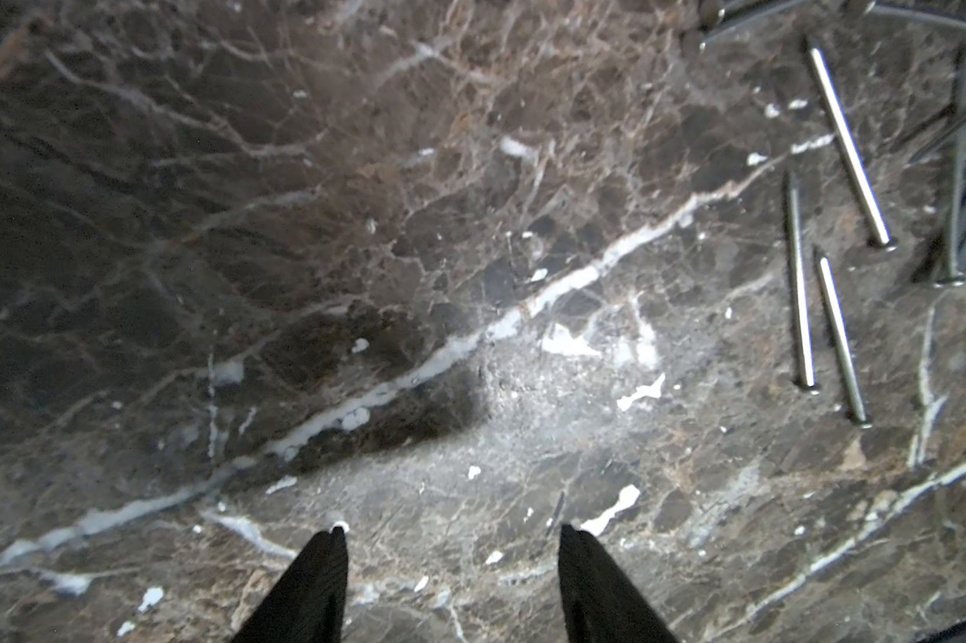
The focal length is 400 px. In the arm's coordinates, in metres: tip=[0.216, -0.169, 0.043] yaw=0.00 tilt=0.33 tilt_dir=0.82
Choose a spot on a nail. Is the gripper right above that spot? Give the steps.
Nail: at (883, 241)
Spot straight below the gripper: (431, 469)
Error right in the image ≈ 0.157 m
Error up in the image ≈ 0.064 m
Image right, in the arm's axes = (cos(yaw), sin(yaw)) = (cos(0.00), sin(0.00)) = (1.000, 0.000)
Image up, in the arm's axes = (-sin(yaw), cos(yaw)) = (0.000, 1.000)
Move = error right * image right + error up * image up = 0.157 * (1.000, 0.000) + 0.064 * (0.000, 1.000) = (0.157, 0.064) m
New position = tip + move = (0.216, -0.169) + (0.157, 0.064) = (0.373, -0.105) m
Distance to move = sqrt(0.157^2 + 0.064^2) = 0.170 m
Lined up (within 0.02 m)? 0.170 >= 0.02, so no
